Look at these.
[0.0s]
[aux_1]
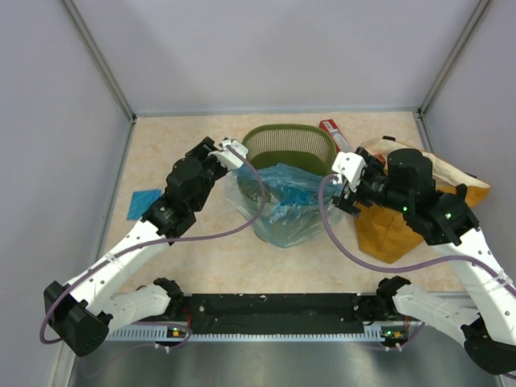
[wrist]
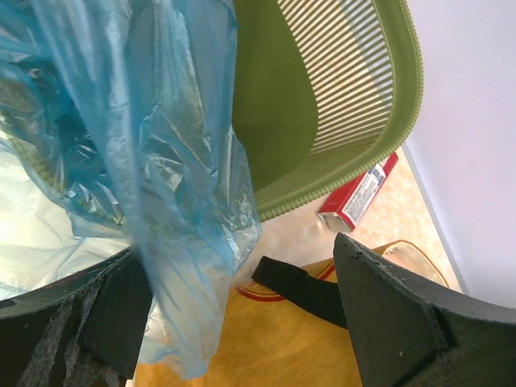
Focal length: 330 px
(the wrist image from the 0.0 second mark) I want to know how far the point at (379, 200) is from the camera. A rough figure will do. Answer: Depth: 0.61 m.
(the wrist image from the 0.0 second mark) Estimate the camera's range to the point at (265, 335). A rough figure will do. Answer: The depth is 0.31 m.
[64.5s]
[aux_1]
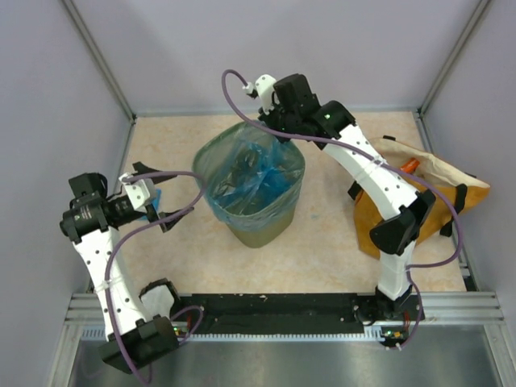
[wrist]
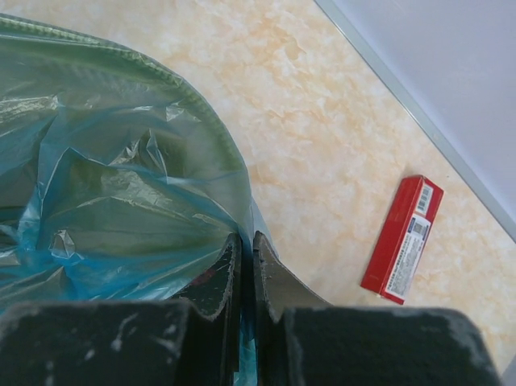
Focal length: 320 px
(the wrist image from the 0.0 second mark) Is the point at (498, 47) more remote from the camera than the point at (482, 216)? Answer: nope
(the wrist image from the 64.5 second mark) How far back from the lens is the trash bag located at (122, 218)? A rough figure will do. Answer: Roughly 0.21 m from the viewpoint.
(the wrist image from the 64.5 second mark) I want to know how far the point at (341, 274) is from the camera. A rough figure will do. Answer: Looks like 0.48 m.
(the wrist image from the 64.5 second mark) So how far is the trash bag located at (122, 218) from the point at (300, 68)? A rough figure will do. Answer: I get 0.36 m.
